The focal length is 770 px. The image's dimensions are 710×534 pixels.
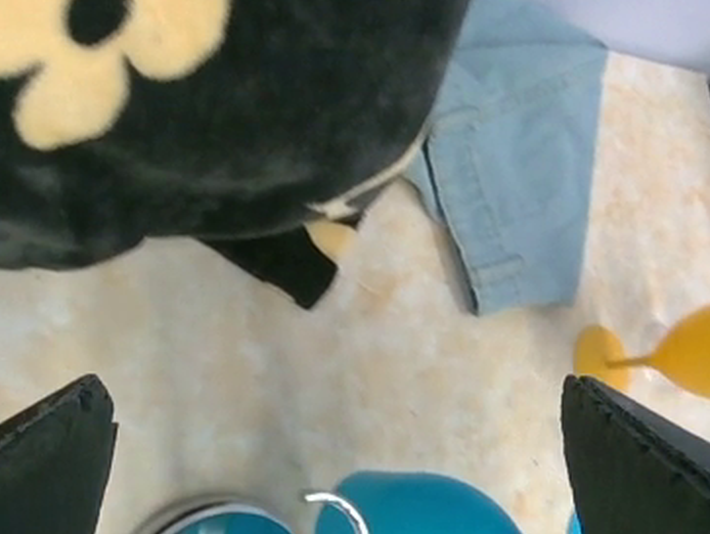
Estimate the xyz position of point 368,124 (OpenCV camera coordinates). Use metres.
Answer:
(0.007, -0.073, 0.395)

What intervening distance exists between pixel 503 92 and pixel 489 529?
1.322 ft

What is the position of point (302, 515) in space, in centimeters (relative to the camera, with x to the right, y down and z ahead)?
(-3.5, 16.3, 49.3)

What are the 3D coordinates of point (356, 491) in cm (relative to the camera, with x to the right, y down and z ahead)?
(0.1, 11.9, 40.1)

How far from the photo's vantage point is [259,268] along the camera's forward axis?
0.505m

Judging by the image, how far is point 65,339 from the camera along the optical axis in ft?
1.417

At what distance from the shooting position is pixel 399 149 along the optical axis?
43.3cm

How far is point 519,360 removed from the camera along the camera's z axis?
0.639m

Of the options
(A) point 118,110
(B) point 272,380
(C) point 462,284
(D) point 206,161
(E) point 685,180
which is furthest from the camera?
(E) point 685,180

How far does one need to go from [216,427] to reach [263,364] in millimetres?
53

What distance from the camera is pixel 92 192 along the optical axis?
0.338 m

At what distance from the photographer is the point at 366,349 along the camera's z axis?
0.552 meters

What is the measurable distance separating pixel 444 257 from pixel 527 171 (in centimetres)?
11.3

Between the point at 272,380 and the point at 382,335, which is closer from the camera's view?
the point at 272,380

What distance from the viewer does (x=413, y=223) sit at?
23.81 inches

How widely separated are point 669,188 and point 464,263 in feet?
1.145

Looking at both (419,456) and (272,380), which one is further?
(419,456)

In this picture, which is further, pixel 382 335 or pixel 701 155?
pixel 701 155

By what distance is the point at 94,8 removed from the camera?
0.263 metres

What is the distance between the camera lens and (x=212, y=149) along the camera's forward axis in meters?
0.351

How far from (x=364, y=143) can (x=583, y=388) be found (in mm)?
283

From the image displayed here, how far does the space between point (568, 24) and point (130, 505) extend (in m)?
0.572

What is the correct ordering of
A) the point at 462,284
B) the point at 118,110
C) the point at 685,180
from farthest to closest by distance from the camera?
the point at 685,180 > the point at 462,284 > the point at 118,110
